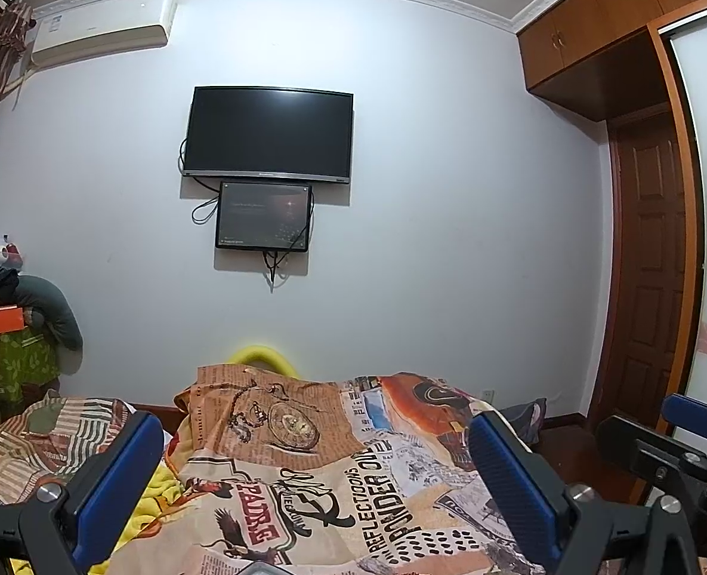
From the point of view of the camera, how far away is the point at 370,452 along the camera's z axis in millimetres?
628

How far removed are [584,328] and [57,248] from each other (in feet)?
9.884

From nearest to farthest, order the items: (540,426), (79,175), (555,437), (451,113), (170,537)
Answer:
(170,537) → (79,175) → (540,426) → (451,113) → (555,437)

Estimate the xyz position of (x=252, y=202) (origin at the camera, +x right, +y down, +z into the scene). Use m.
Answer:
(-0.419, -0.363, 1.469)

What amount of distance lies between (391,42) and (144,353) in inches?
78.36

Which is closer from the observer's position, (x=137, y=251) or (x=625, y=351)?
(x=137, y=251)

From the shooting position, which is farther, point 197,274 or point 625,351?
point 625,351

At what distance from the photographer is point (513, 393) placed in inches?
75.72

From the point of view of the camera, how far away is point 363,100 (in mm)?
1611

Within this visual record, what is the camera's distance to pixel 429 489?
1.555ft

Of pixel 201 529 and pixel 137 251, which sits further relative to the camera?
pixel 137 251

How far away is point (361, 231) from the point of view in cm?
165.5

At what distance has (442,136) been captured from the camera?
171.0cm

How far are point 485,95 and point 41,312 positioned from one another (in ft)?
8.061

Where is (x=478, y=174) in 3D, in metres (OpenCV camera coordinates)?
(0.656, -0.589, 1.765)

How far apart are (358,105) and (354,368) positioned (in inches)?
49.42

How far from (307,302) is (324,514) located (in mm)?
1238

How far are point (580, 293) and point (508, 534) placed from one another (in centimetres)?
202.5

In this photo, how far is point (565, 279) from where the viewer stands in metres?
1.936

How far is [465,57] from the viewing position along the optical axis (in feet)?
5.613

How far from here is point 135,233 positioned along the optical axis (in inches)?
56.47

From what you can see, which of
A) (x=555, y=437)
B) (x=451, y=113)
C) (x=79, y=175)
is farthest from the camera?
(x=555, y=437)

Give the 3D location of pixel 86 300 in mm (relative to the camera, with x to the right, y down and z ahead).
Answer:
(-1248, 40, 1394)
